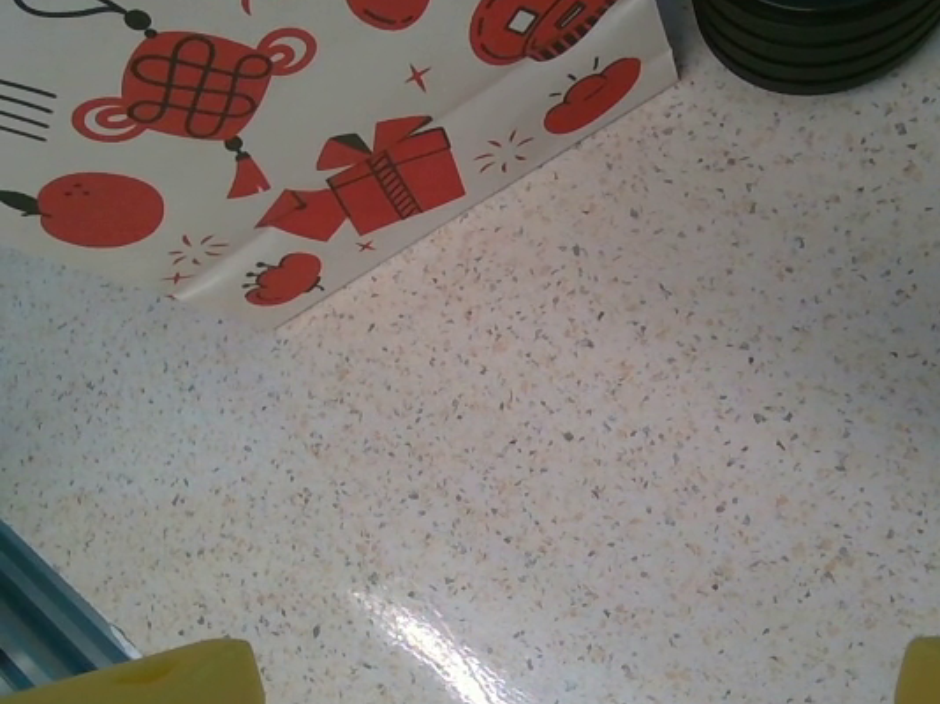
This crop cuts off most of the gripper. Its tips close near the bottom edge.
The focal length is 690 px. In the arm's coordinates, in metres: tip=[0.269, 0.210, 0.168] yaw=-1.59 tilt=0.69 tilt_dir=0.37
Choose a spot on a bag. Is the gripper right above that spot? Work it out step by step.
Bag: at (229, 150)
Where the gripper would land: (711, 589)
Gap right in the image ≈ -0.128 m
Gap up in the image ≈ 0.138 m
Image right, in the arm's axes = (cos(yaw), sin(yaw)) = (cos(-1.59), sin(-1.59)) = (-0.019, -1.000)
Image up, in the arm's axes = (-sin(yaw), cos(yaw)) = (1.000, -0.019)
Move = gap right * image right + gap up * image up = -0.128 * (-0.019, -1.000) + 0.138 * (1.000, -0.019) = (0.140, 0.125) m
Target = tip + move = (0.269, 0.210) + (0.140, 0.125) = (0.409, 0.335) m
Distance to move = sqrt(0.140^2 + 0.125^2) = 0.188 m
Lined up (within 0.02 m)? 0.188 >= 0.02, so no
